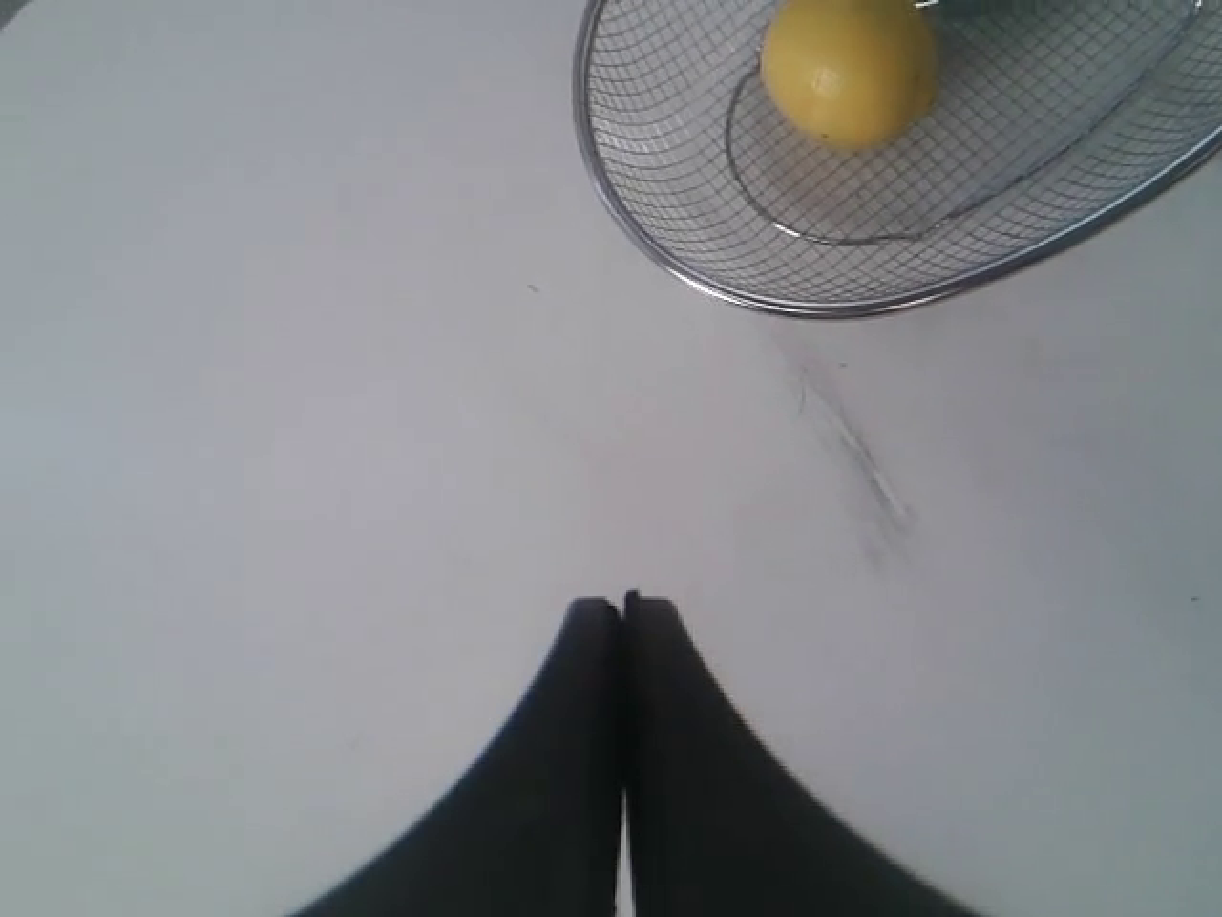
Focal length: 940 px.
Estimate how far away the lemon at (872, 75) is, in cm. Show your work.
Real size ≈ 6.4 cm
Opposite edges: (760, 75), (936, 75)
Size in the image = 936 - 760 = 176 px
Depth = focal length · real size / size in the image = 940 · 6.4 / 176 = 34.2 cm
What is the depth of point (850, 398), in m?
0.370
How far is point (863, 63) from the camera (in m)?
0.335
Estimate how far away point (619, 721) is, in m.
0.090
